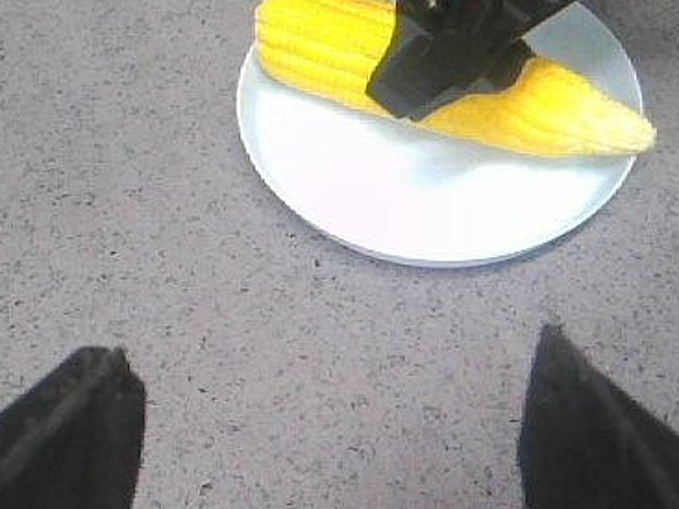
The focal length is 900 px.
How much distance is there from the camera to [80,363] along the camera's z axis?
106mm

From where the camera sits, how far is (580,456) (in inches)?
4.10

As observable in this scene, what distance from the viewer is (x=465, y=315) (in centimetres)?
36.9

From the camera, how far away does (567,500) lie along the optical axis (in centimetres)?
10.7

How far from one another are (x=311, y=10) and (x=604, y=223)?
0.157 meters

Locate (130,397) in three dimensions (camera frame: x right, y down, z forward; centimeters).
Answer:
(-2.6, 1.8, 11.3)

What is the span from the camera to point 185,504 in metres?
0.331

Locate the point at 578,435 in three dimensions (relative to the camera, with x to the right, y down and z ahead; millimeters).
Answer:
(27, 21, 105)

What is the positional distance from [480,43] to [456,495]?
0.534 ft

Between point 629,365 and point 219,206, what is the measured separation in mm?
183

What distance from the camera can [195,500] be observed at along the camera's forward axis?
1.087 ft

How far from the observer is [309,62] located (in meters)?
0.398

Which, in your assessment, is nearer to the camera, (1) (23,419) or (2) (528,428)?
(1) (23,419)

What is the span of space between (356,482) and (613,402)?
0.802 ft

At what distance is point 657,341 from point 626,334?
0.040ft

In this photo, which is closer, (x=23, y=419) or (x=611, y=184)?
(x=23, y=419)

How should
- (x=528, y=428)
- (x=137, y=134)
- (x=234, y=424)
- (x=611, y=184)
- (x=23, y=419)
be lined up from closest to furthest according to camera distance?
(x=23, y=419), (x=528, y=428), (x=234, y=424), (x=611, y=184), (x=137, y=134)

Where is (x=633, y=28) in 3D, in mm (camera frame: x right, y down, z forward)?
(148, -114, 456)

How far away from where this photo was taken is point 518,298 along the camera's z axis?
1.223 ft

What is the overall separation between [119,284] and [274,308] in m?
0.067

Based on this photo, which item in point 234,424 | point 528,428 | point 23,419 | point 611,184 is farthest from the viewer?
point 611,184

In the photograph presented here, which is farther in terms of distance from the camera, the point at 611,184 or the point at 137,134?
the point at 137,134

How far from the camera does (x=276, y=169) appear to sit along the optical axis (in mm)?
398
